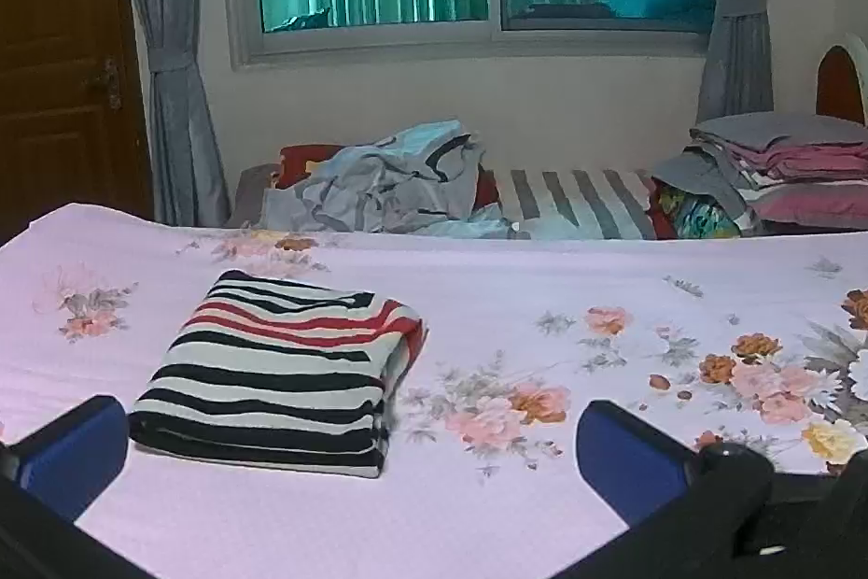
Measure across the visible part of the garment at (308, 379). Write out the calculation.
Real size ~ 21.6 cm
Edges: (164, 356), (391, 393)
Size in the image = sqrt((391 - 164)**2 + (393 - 356)**2) = 230 px
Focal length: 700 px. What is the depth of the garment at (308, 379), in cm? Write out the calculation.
Depth = focal length * real size / size in the image = 700 * 21.6 / 230 = 65.7 cm
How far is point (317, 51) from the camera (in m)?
2.292
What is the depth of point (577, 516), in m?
0.476
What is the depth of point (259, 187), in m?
2.205
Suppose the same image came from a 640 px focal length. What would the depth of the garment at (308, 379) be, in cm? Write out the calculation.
Depth = focal length * real size / size in the image = 640 * 21.6 / 230 = 60.1 cm
